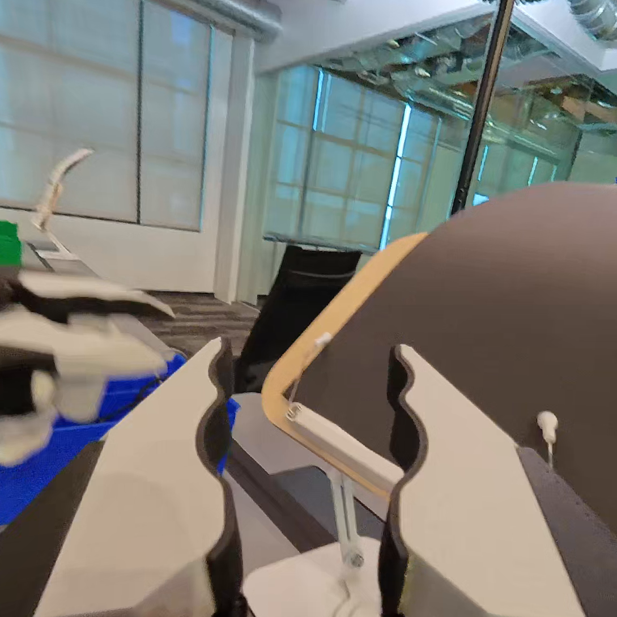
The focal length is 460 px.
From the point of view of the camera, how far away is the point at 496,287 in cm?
36.4

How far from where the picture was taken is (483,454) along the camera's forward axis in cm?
8.5

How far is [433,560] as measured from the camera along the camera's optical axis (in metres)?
0.063

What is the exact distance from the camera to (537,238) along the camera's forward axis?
0.395 meters

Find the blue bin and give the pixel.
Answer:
(26, 471)

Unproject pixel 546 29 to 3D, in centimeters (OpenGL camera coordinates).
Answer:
(152.2, 170.6, -328.6)

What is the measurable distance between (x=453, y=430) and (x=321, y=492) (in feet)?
1.617

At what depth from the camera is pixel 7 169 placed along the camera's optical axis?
454.3 cm

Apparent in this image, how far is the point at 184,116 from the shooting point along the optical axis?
5.367 metres

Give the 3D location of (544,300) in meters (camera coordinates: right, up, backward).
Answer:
(0.171, 0.001, -0.336)

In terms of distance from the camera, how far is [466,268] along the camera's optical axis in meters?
0.395

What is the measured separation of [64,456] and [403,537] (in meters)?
0.446

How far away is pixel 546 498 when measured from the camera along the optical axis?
0.075 meters
